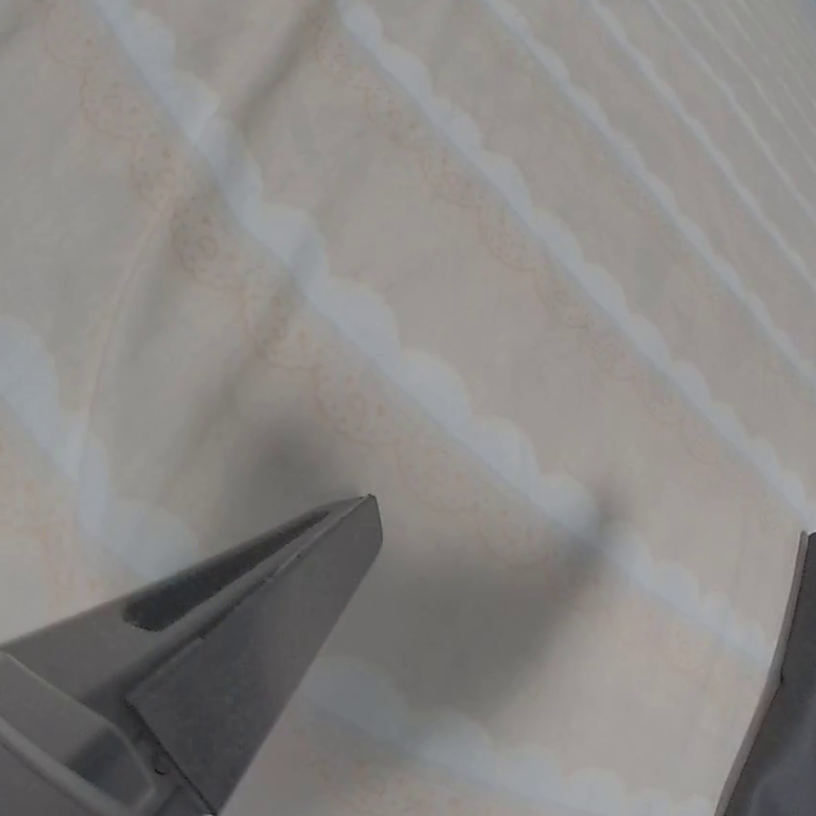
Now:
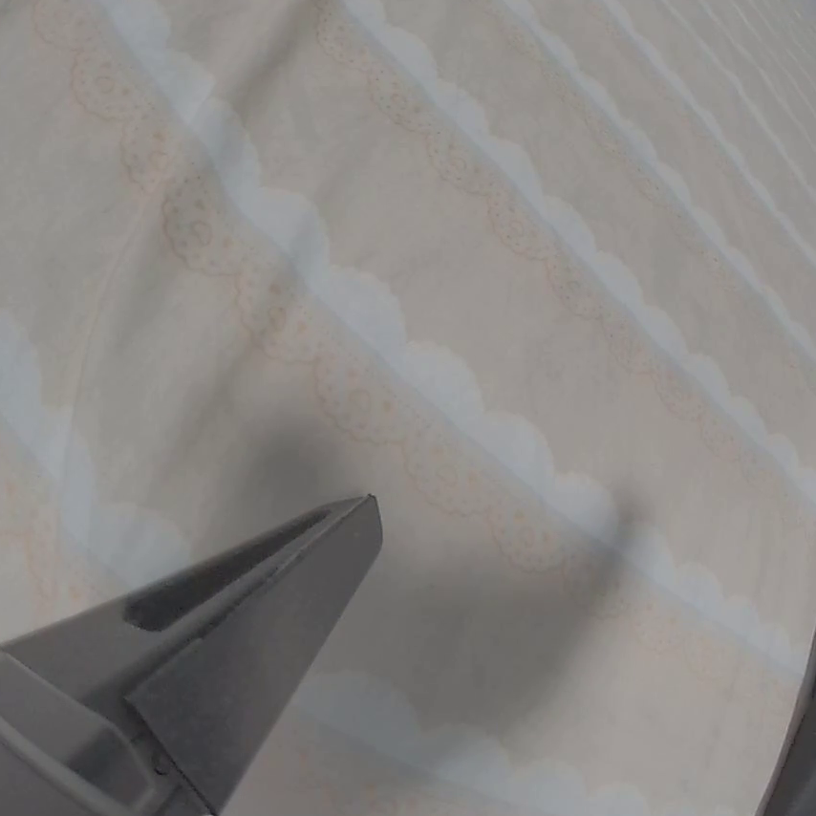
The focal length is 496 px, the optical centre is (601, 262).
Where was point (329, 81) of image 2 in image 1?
[327, 99]
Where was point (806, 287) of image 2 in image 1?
[791, 294]
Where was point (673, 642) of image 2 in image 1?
[650, 636]
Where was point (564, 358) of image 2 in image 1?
[549, 365]
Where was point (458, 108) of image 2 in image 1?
[451, 123]
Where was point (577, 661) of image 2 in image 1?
[557, 651]
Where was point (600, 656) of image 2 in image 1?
[579, 647]
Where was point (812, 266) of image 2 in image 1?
[798, 273]
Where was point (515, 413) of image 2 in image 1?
[502, 417]
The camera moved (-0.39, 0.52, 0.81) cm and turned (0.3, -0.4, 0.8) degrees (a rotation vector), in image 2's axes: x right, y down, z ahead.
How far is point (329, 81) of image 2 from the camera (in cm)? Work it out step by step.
Match in image 1: (327, 99)
Lens distortion: too large to triangulate
Estimated depth ~ 13.9 cm
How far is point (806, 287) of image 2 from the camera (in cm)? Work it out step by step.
Match in image 1: (791, 294)
Lens distortion: too large to triangulate
Estimated depth ~ 29.6 cm
